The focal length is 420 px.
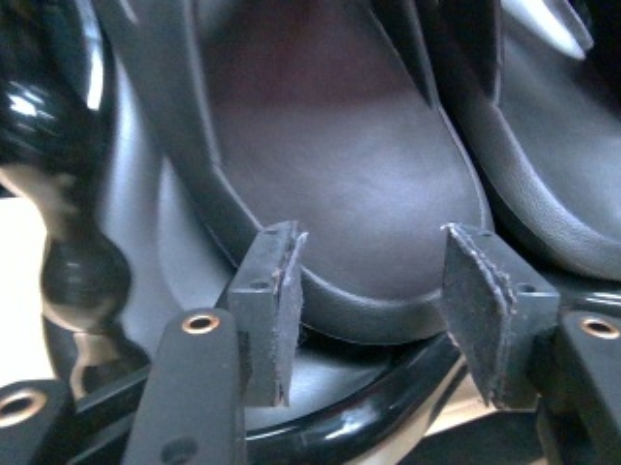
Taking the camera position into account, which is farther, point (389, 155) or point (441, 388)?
point (389, 155)

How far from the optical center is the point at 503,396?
0.072m

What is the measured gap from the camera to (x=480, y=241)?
8.7 centimetres

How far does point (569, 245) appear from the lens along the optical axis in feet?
0.468

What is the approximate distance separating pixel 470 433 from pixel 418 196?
0.456ft

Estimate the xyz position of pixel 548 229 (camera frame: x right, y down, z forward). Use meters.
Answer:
(0.084, -0.001, 0.143)

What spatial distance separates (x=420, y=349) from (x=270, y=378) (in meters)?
0.056

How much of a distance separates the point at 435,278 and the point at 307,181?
48mm

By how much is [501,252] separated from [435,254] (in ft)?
0.134

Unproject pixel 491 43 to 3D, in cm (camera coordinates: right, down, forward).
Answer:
(7.0, -7.3, 15.8)

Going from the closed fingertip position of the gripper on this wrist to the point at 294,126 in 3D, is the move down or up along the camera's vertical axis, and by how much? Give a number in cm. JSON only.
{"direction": "up", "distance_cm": 4.2}

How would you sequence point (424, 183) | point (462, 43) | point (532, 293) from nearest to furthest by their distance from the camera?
1. point (532, 293)
2. point (424, 183)
3. point (462, 43)

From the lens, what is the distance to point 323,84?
0.147 m

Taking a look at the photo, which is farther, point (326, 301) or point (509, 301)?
point (326, 301)

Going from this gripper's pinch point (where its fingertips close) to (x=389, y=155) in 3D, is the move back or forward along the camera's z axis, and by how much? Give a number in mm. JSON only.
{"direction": "forward", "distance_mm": 27}

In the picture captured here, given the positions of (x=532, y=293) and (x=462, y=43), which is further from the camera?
(x=462, y=43)

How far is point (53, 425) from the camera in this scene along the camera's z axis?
0.172 feet

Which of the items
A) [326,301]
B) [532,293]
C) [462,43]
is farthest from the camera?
[462,43]

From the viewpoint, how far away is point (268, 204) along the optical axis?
121 mm

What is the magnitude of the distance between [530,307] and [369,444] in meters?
0.055

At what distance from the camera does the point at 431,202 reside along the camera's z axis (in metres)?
0.133

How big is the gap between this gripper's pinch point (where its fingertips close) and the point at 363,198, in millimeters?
25

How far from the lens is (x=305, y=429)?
0.099 m

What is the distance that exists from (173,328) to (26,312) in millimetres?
268

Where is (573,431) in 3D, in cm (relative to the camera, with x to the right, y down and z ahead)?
(4.0, 3.0, 6.2)

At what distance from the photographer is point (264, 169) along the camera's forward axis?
126 millimetres

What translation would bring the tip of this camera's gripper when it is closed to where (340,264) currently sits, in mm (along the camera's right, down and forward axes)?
(-7, 1, 3)
